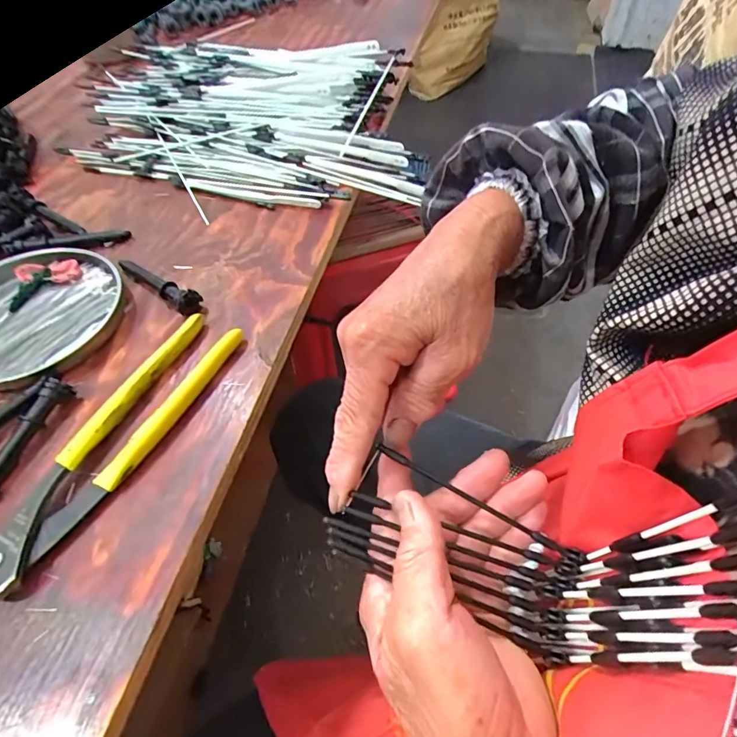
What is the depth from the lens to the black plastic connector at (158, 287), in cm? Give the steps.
Edges: (118, 265), (202, 303)
Real size across the line of sight ≈ 7.5 cm
Apparent size = √((202 - 118)² + (303 - 265)²) = 92 px
Focal length ≈ 440 px
Depth = focal length · real size / apparent size = 440 · 7.5 / 92 = 35.9 cm
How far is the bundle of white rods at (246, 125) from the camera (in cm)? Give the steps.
Edges: (73, 157), (424, 157)
Real size across the line of sight ≈ 38.7 cm
Apparent size = 424 - 73 = 351 px
Depth = focal length · real size / apparent size = 440 · 38.7 / 351 = 48.5 cm
